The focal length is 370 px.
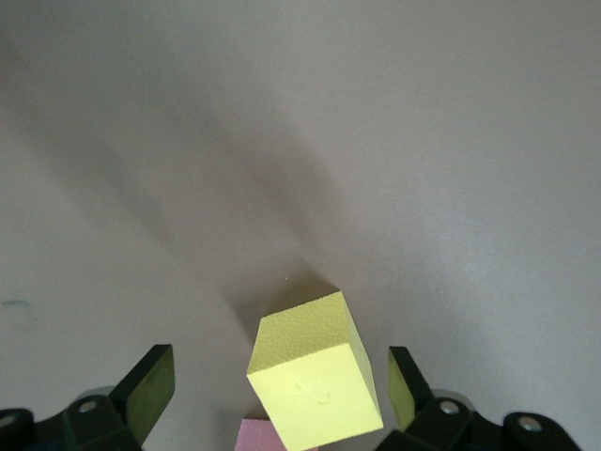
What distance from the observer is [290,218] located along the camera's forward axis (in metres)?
0.234

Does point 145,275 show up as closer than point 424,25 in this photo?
No

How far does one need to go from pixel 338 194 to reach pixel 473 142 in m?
0.086

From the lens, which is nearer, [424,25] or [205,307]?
[424,25]

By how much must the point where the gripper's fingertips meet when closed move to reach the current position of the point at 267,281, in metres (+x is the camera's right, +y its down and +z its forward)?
(-0.014, -0.027, 0.083)

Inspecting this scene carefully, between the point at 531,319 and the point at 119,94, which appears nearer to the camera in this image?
the point at 119,94

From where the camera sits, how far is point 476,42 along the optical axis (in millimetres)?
199

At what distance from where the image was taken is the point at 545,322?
0.248 metres

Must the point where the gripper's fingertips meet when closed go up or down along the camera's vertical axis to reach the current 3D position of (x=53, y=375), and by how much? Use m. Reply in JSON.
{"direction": "down", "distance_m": 0.050}

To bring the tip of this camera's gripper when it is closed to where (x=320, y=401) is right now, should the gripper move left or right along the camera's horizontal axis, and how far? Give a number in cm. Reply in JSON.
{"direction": "right", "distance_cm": 2.0}

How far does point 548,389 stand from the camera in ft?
0.865

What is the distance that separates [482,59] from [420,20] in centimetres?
4.1

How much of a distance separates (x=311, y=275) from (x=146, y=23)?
17.9 centimetres

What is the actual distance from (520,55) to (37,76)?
27.9 centimetres

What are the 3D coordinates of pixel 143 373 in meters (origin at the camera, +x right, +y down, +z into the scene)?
(-0.056, 0.050, 0.125)

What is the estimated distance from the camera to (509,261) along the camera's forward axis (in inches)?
9.29

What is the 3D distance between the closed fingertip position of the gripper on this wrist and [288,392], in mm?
47

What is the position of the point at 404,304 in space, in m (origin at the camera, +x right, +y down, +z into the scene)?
(0.069, 0.052, 0.249)

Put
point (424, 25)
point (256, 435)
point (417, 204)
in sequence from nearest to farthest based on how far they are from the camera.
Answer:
point (424, 25) < point (417, 204) < point (256, 435)

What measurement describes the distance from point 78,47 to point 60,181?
0.271ft

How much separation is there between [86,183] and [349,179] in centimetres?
16.8

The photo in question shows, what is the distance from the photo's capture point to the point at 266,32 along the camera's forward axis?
20.2 cm

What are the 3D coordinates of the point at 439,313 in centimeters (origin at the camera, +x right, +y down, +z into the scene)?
(9.4, 5.8, 24.9)

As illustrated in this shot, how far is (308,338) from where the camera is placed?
0.210 m

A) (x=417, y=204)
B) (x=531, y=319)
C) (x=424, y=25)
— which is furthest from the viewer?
(x=531, y=319)

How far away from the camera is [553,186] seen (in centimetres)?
22.0

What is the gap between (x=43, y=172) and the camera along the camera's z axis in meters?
0.231
